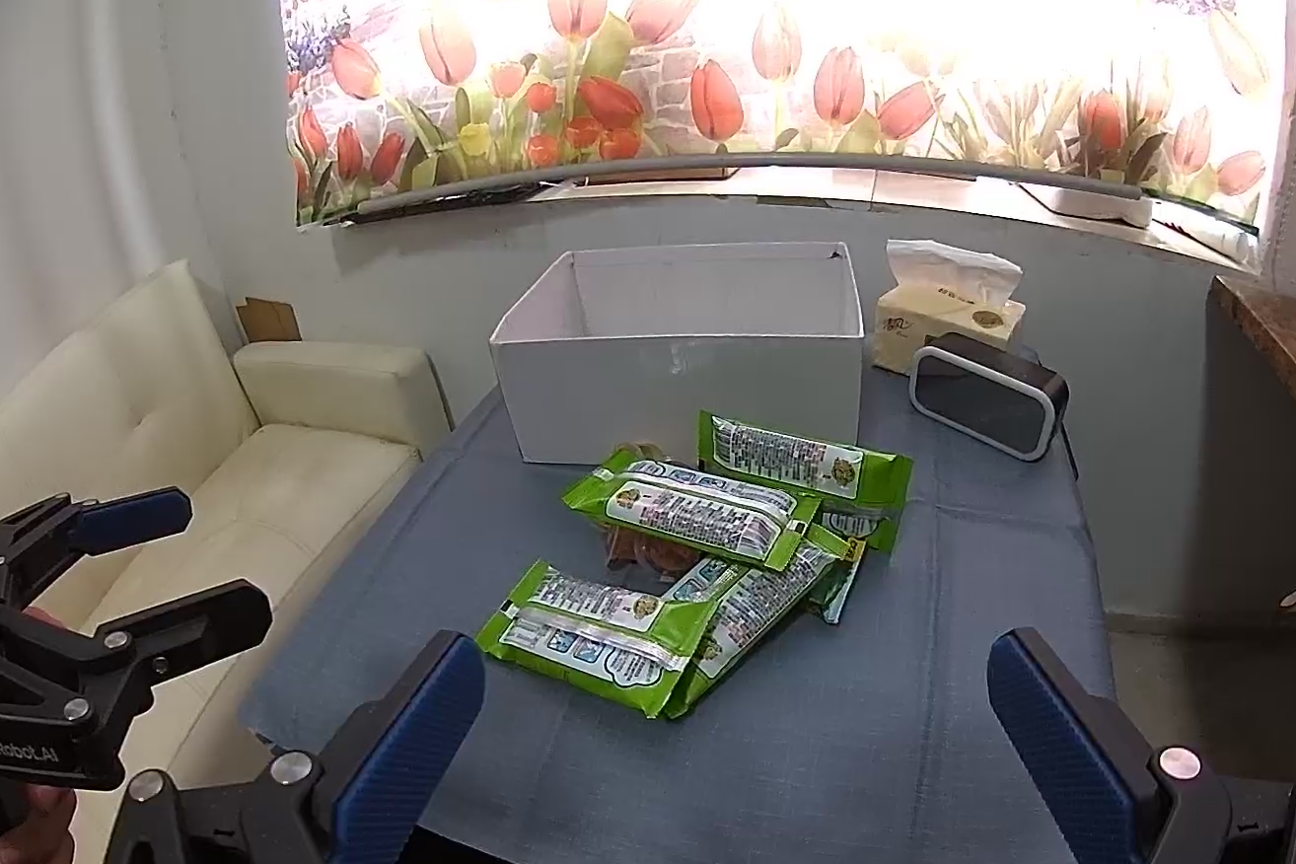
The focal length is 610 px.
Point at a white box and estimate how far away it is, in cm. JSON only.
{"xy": [618, 346], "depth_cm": 43.5}
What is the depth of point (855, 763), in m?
0.30
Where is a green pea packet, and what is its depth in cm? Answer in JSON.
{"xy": [739, 520], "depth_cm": 36.5}
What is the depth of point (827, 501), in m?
0.40
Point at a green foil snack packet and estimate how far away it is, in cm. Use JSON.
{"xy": [859, 484], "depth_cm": 38.9}
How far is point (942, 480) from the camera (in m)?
0.47
